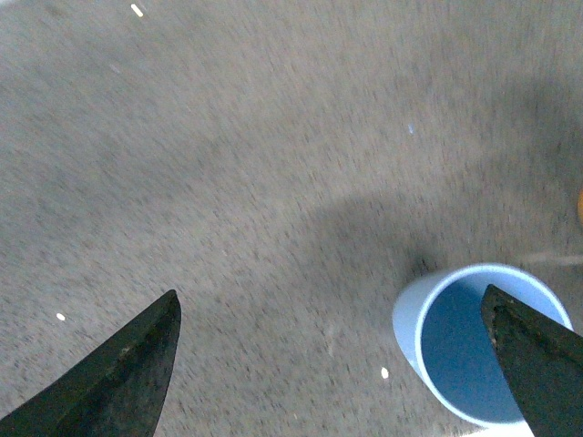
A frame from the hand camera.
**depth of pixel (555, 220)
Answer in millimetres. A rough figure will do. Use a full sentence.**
From where the picture was taken, pixel (555, 220) is about 296 mm away.

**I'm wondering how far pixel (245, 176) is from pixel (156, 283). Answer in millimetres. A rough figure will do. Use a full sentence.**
The distance separating pixel (156, 283) and pixel (245, 176) is roughly 117 mm.

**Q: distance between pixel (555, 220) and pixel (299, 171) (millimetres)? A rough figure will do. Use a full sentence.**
distance from pixel (555, 220) to pixel (299, 171) is roughly 216 mm

